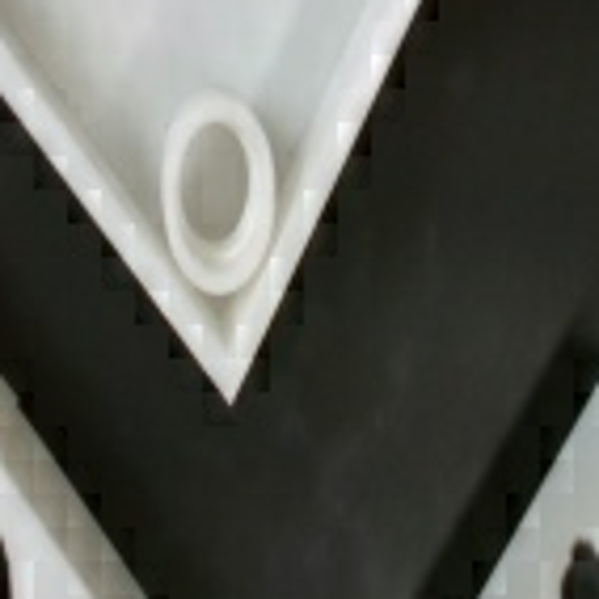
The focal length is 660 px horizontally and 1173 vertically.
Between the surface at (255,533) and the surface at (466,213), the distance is 96 mm.
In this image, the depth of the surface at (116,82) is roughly 199 mm.
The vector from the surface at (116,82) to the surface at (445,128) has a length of 110 mm.
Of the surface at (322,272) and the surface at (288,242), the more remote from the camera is the surface at (322,272).
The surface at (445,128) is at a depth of 231 mm.
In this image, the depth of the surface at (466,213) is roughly 237 mm.
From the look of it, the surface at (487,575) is 255 mm from the camera.
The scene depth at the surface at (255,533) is 231 mm.
